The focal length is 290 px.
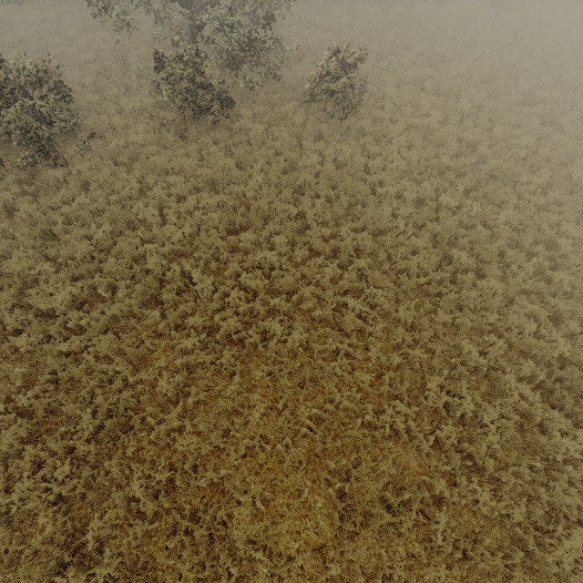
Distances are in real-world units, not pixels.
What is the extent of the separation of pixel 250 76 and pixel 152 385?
38.8ft

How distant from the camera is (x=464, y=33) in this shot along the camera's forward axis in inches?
728

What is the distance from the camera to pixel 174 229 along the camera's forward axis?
8.78 meters

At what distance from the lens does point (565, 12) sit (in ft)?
67.4

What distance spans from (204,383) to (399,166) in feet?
32.0

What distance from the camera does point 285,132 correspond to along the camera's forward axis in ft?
39.0

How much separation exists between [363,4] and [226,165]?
20.6 meters

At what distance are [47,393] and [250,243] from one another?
596 cm

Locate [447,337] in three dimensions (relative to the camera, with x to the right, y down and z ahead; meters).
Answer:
(4.03, 1.19, 7.53)

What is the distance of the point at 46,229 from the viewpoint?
339 inches

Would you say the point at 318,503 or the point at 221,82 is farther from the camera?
the point at 221,82

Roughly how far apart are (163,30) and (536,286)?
1982 cm

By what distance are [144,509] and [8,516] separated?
8.37 feet

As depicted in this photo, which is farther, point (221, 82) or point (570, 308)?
point (221, 82)

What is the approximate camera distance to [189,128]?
11.8 meters

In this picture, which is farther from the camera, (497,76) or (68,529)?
(497,76)

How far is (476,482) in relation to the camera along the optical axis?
18.9 ft

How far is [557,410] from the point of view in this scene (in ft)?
21.7

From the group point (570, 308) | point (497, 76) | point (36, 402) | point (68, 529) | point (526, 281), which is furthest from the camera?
point (497, 76)

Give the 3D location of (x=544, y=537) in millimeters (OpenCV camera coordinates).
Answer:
(4695, 4577, 5414)

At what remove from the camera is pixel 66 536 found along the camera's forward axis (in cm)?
492

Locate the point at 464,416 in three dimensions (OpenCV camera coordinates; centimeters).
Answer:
(377, 274, 637)

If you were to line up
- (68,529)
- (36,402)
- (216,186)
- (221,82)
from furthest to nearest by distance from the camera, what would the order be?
(221,82) > (216,186) > (36,402) > (68,529)
